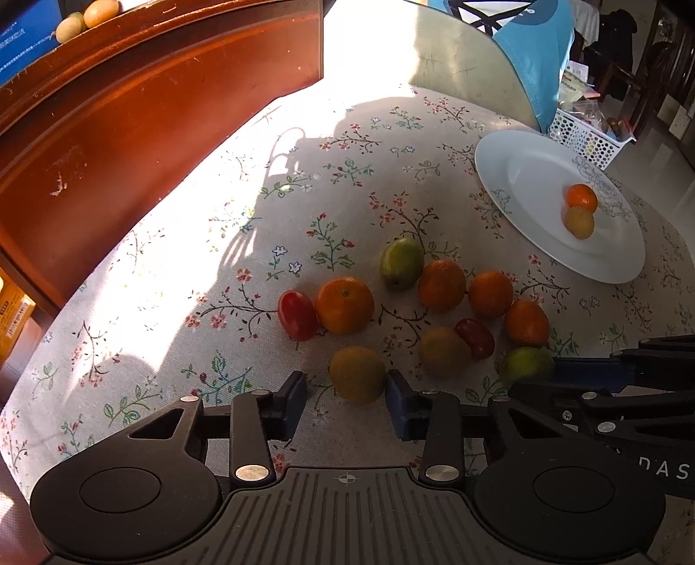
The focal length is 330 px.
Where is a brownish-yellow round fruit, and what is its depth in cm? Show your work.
Pixel: (355, 371)
Endpoints: (357, 346), (357, 403)
Size in pixels = 403 - 346 = 57 px
Physical size ≈ 2.8 cm
Depth = focal length * physical size / size in pixels = 330 * 2.8 / 57 = 16.2 cm
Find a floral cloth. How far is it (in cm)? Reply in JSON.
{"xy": [300, 201], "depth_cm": 24.5}
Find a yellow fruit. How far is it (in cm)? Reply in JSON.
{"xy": [577, 218], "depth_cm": 21.9}
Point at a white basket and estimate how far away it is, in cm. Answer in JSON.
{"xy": [575, 134], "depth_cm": 88.4}
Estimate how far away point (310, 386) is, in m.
0.169
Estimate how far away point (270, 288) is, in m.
0.201
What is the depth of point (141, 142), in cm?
20.6
